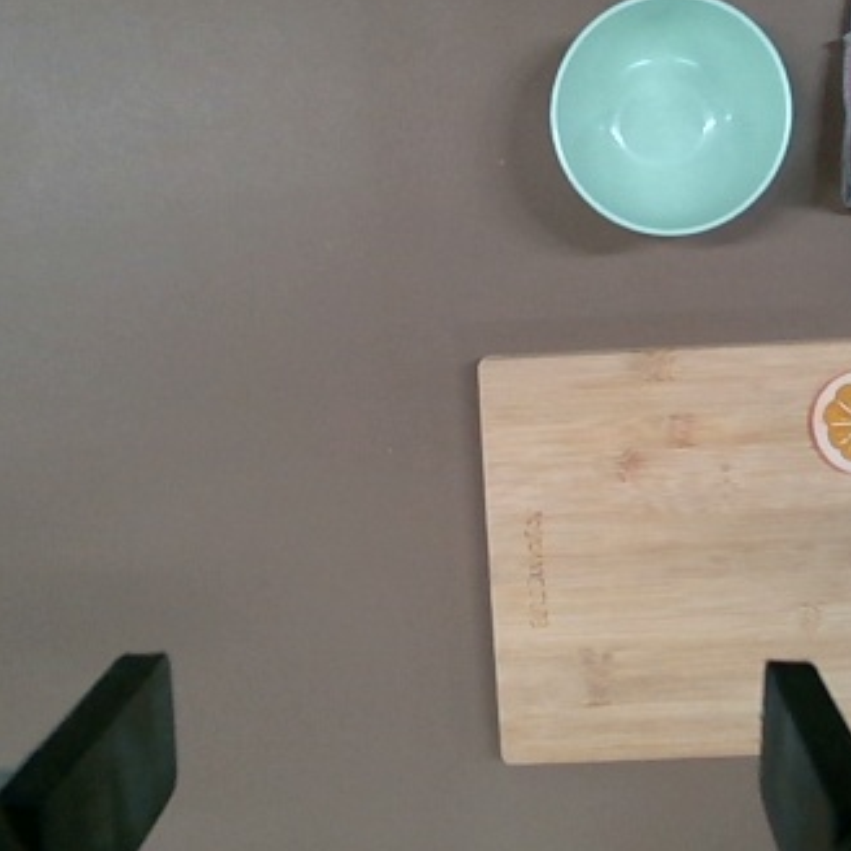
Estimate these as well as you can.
left or right from the fingertips to the blue bowl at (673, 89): right
end effector lateral offset to the cutting board at (678, 543): right 9.0cm
Camera frame vertical offset sign from the gripper's centerline for the blue bowl: up
